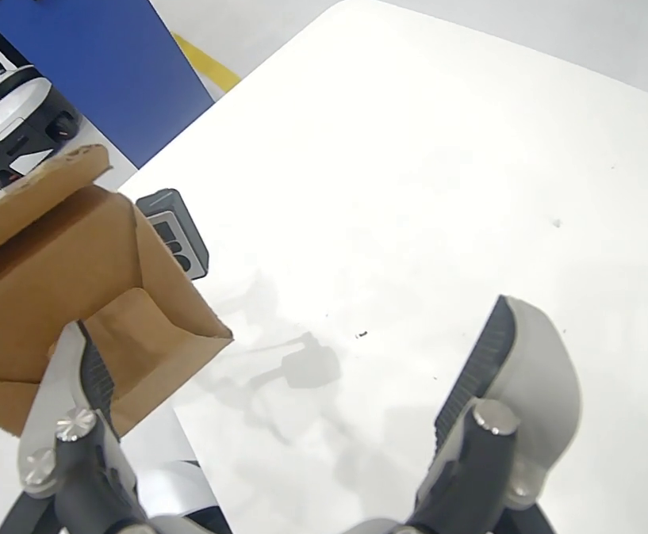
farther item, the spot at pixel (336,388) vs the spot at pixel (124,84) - The spot at pixel (124,84)
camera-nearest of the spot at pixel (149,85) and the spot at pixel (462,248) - The spot at pixel (462,248)
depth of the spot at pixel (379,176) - 18.6in
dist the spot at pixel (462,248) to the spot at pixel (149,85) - 51.7in
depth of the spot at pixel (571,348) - 13.1in
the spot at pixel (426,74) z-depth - 21.0in
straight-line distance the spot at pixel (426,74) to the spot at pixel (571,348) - 15.1in
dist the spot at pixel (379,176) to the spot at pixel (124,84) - 46.2in
